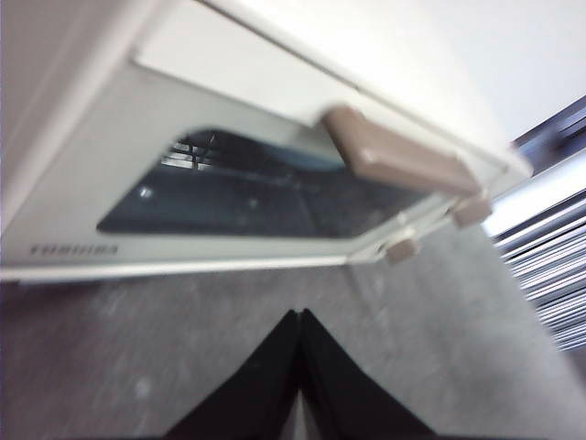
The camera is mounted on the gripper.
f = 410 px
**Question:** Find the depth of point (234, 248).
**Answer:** Approximately 11.1 inches

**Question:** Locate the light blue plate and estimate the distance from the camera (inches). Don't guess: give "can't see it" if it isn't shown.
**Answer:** can't see it

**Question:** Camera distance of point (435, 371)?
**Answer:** Approximately 19.4 inches

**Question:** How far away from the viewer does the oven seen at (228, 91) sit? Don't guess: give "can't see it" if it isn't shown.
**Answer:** Approximately 5.2 inches

